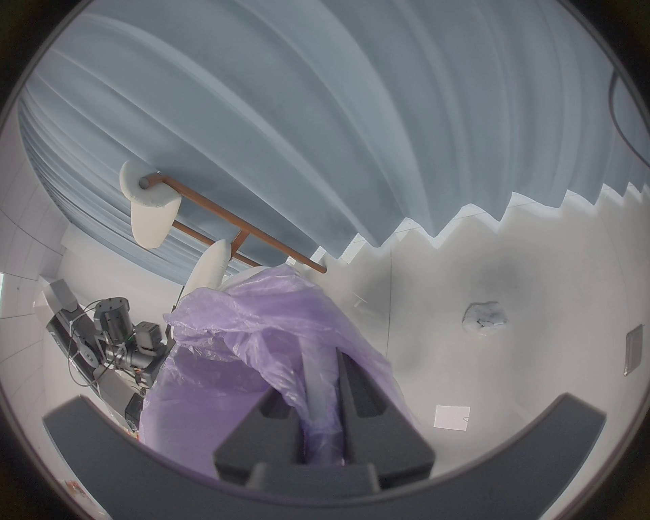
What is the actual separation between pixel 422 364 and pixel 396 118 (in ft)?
1.85

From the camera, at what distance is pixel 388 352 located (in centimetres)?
46.6

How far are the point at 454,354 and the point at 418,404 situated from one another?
0.524 ft

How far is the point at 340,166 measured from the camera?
1.295 feet

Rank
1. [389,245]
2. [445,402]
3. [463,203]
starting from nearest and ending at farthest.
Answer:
[445,402], [463,203], [389,245]

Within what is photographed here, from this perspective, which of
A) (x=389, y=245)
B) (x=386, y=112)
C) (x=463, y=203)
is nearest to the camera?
(x=386, y=112)

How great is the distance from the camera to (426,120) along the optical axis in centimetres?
25.7

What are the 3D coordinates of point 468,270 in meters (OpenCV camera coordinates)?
(0.415, 0.026, 0.418)

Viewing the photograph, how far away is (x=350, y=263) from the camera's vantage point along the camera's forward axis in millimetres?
716

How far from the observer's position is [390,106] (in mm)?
218

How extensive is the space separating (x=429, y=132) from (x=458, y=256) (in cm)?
36.0

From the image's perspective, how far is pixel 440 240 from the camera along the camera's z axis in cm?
51.0

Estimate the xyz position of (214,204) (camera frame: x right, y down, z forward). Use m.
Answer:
(-0.321, -0.165, 0.443)

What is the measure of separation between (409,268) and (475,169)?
35.6cm

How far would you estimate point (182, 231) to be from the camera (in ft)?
1.98

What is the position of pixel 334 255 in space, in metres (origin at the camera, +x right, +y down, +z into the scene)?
(0.039, -0.022, 0.707)

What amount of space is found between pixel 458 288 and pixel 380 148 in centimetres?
42.8

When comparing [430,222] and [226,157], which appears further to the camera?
[430,222]

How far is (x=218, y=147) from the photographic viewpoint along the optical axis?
1.148 ft

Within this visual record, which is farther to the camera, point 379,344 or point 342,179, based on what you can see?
point 379,344

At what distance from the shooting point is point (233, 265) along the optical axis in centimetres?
111.0

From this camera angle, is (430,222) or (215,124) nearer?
(215,124)

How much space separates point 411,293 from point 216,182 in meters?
0.73
